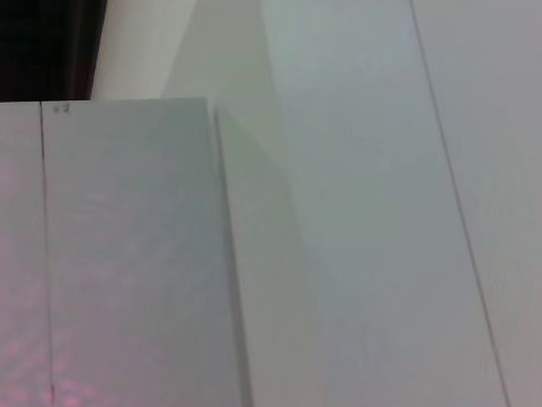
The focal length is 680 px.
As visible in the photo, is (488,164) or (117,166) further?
(117,166)

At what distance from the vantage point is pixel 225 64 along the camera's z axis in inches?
56.60

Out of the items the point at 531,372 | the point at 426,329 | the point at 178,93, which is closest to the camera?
the point at 531,372

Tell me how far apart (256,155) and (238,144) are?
122 millimetres

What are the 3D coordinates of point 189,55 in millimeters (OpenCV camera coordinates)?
(-208, -378, 1737)

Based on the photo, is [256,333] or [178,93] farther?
[178,93]

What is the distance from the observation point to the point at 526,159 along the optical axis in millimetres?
567

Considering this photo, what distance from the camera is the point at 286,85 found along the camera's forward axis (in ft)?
3.440

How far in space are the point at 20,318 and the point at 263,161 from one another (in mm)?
594

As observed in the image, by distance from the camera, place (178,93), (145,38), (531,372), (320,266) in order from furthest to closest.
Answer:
(145,38)
(178,93)
(320,266)
(531,372)

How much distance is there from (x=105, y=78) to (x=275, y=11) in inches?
95.53

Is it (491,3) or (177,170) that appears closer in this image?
(491,3)

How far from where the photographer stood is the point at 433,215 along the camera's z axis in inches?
27.42

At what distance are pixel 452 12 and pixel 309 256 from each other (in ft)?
1.485

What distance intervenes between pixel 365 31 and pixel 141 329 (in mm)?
855

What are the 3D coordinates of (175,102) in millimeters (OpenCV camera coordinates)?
(-226, -239, 1599)

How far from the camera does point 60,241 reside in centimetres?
144.7

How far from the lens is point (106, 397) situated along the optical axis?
1367mm

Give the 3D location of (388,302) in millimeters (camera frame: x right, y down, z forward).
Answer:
(134, 114, 788)

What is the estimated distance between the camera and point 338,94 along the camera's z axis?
0.881m

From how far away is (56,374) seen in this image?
1.364m

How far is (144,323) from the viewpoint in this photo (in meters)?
1.422

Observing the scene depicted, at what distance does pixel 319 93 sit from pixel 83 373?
790 mm
